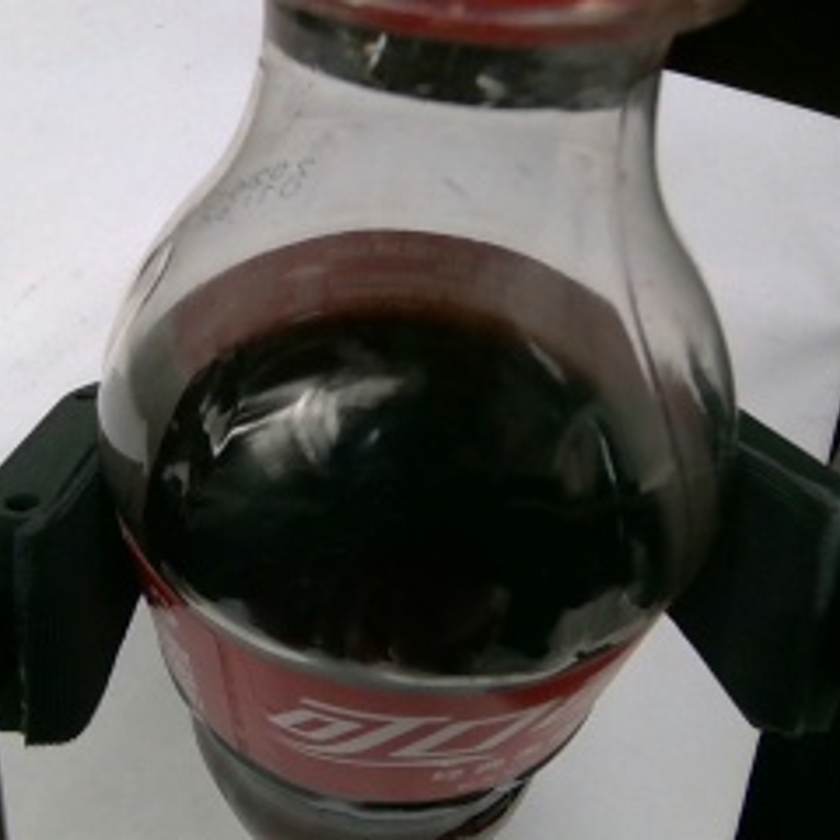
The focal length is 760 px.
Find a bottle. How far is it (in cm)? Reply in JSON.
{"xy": [418, 397], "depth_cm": 6.7}
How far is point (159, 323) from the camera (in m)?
0.076
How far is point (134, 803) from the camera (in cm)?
17.6
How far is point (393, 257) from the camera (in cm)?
6.6
